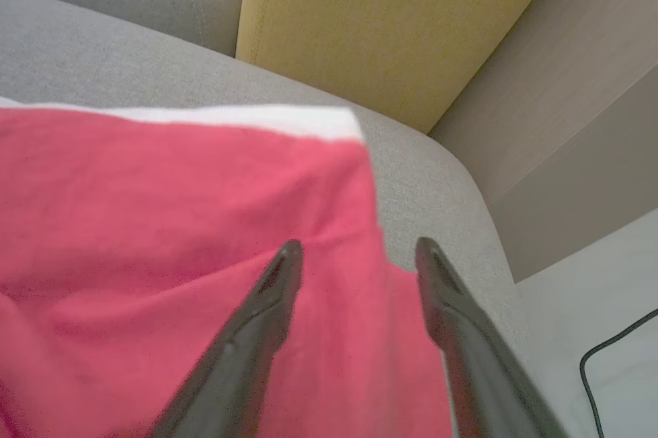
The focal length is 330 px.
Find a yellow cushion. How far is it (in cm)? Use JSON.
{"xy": [378, 27], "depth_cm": 37.1}
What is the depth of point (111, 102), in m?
0.204
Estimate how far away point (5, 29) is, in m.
0.202
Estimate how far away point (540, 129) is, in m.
0.360
